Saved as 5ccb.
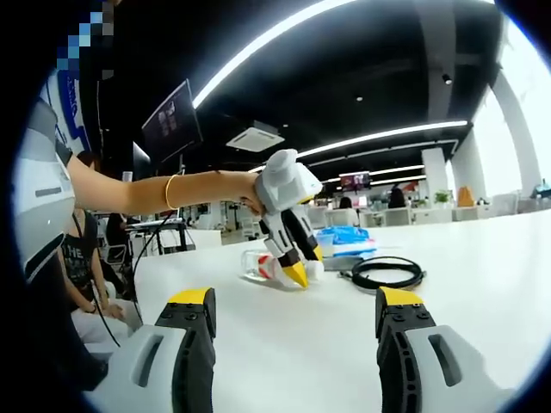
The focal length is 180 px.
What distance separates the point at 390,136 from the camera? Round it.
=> By my estimate, the point at 390,136 is 4.0 m from the camera.
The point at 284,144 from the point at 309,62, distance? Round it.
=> The distance from the point at 284,144 to the point at 309,62 is 2.7 m.
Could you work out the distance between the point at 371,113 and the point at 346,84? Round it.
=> The vector from the point at 371,113 to the point at 346,84 has a length of 1.1 m.
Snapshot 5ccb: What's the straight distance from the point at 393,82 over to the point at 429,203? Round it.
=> The point at 393,82 and the point at 429,203 are 3.8 m apart.
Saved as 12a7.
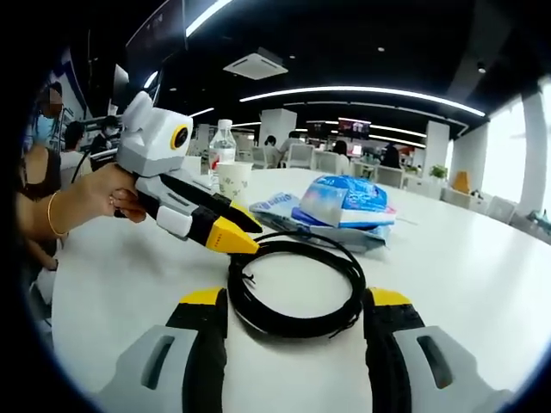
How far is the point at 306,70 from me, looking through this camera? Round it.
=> Seen from the camera, the point at 306,70 lies at a depth of 3.2 m.
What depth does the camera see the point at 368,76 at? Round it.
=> From where the picture was taken, the point at 368,76 is about 2.9 m away.
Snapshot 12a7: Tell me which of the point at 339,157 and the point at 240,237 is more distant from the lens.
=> Seen from the camera, of the point at 339,157 and the point at 240,237 the further one is the point at 339,157.
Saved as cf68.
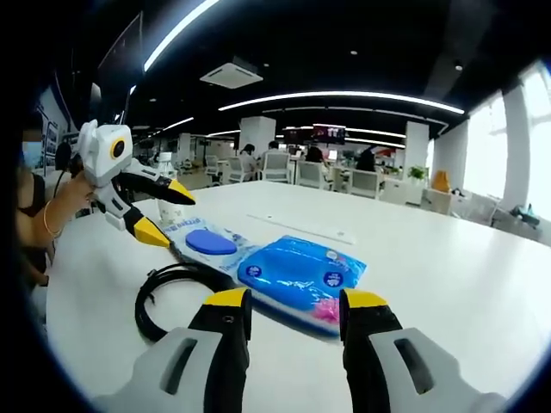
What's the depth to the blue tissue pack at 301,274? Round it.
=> The range from the camera to the blue tissue pack at 301,274 is 0.2 m.
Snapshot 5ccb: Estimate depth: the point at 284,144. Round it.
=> The point at 284,144 sits 4.5 m from the camera.
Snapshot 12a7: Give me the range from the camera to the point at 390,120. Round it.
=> The estimated depth of the point at 390,120 from the camera is 4.6 m.
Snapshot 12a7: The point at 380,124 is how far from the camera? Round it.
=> The depth of the point at 380,124 is 4.7 m.
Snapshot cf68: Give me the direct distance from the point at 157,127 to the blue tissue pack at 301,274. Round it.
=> distance from the point at 157,127 to the blue tissue pack at 301,274 is roughly 6.5 m
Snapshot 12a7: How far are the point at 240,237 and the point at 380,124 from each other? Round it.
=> Measured point to point, the point at 240,237 and the point at 380,124 are 5.9 m apart.
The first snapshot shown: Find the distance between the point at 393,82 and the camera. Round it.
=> The range from the camera to the point at 393,82 is 2.1 m.
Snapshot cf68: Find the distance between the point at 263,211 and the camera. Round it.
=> The z-distance from the camera to the point at 263,211 is 0.6 m.
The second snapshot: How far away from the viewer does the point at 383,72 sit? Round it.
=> The distance between the camera and the point at 383,72 comes out to 2.6 m.
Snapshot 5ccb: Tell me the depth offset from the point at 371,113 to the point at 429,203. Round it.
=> The depth offset of the point at 429,203 relative to the point at 371,113 is 1.2 m.
